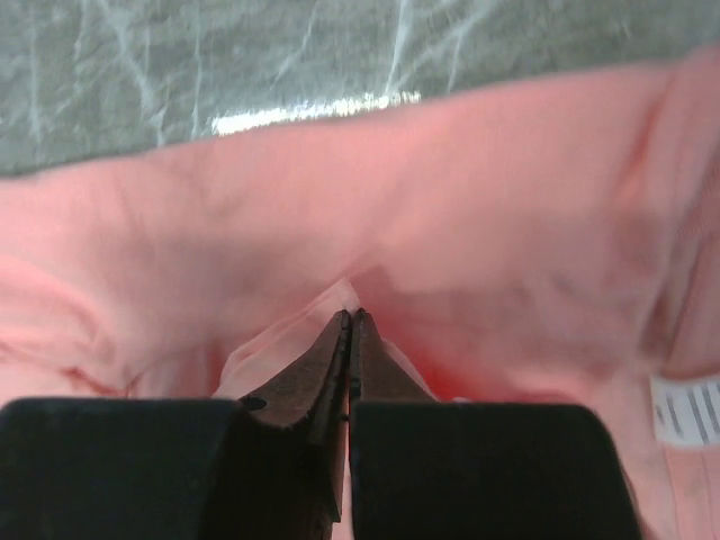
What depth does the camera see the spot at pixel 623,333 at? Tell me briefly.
I'd estimate 0.148 m.
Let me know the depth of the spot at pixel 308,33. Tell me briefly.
Estimated at 0.152 m.
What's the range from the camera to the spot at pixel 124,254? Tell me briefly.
Depth: 0.195 m.
